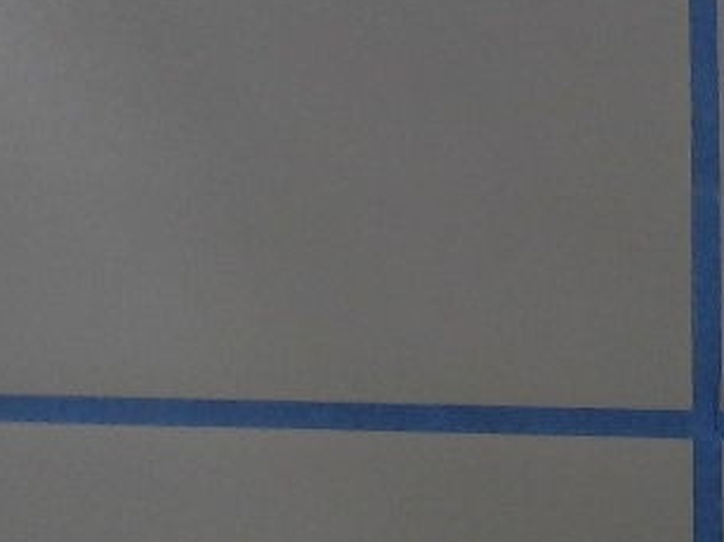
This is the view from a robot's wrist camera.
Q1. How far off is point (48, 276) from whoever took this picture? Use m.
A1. The depth is 0.398 meters.

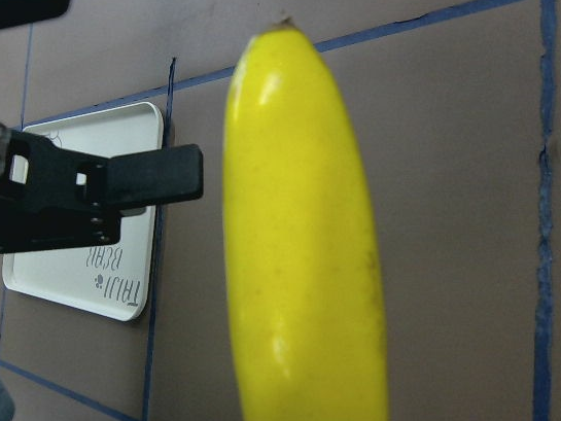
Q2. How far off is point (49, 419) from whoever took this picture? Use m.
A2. The depth is 0.659 meters.

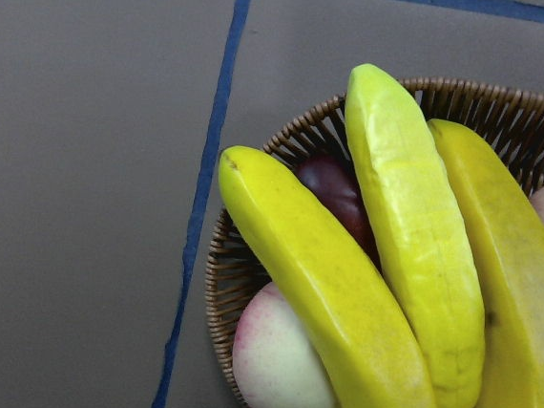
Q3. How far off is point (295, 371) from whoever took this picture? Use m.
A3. The depth is 0.201 meters.

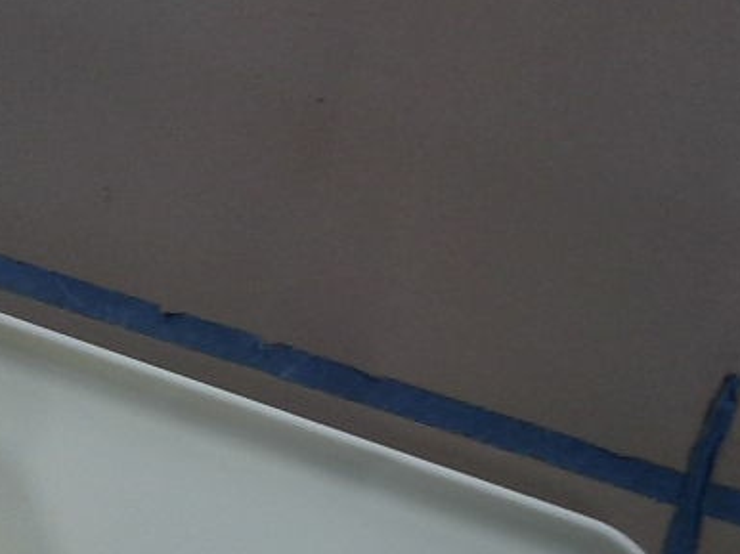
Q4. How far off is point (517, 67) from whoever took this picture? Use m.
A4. The depth is 0.291 meters.

